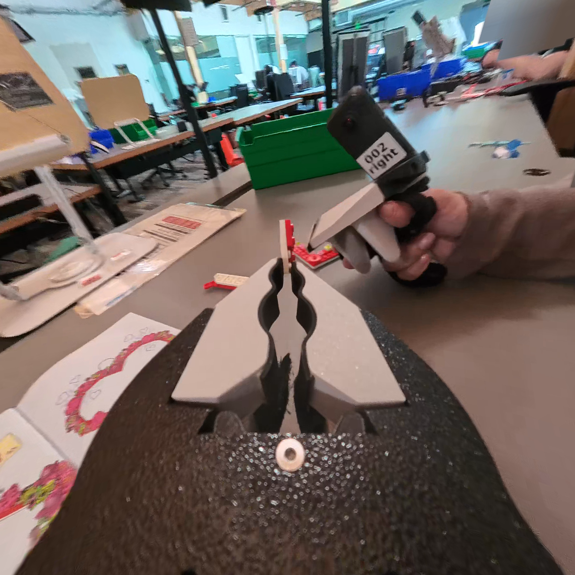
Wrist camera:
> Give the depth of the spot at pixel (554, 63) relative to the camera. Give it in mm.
Approximately 1110mm.
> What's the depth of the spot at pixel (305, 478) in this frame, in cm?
Approximately 4.6cm.
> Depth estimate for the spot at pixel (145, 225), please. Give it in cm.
Approximately 49.1cm.
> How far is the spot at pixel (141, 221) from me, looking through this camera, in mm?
Approximately 521mm.
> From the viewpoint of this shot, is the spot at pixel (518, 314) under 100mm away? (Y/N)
N.
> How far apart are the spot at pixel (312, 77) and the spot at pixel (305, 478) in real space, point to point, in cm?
Approximately 658.7cm.
